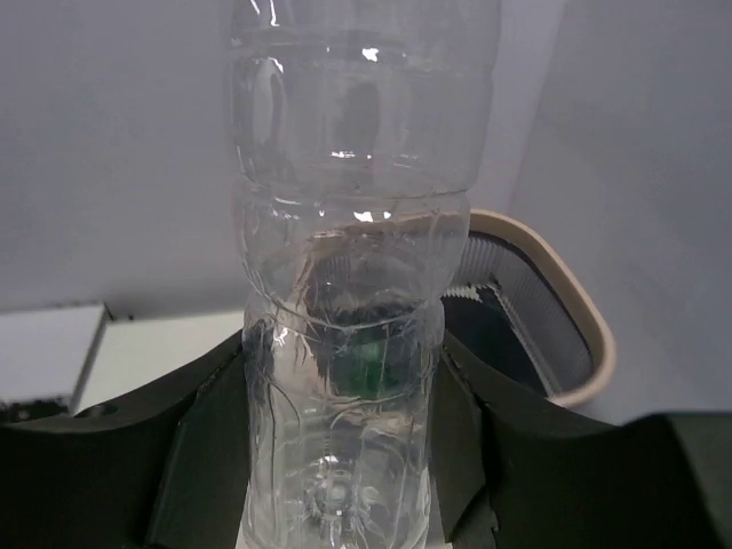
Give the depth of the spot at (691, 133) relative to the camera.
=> 445mm
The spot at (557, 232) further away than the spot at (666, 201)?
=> Yes
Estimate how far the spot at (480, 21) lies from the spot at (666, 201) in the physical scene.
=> 336mm
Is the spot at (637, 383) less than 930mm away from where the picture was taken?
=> Yes
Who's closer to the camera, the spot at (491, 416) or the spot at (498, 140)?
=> The spot at (491, 416)
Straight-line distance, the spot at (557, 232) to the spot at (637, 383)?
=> 246mm
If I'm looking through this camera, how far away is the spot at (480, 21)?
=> 598mm
